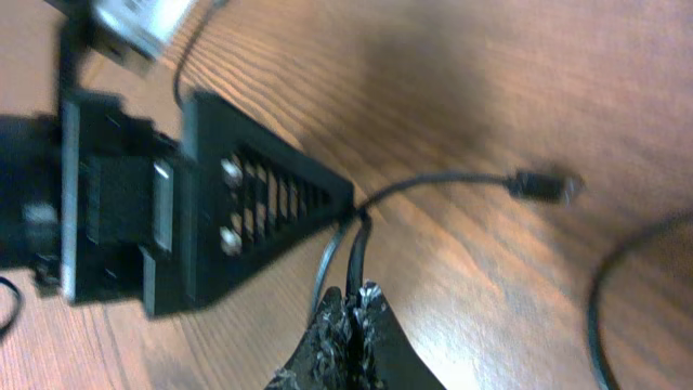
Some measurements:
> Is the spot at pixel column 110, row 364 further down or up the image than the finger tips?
Down.
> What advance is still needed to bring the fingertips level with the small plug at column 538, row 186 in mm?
106 mm.
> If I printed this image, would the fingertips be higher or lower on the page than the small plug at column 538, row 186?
Lower.
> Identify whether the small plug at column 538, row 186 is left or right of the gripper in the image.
Right.
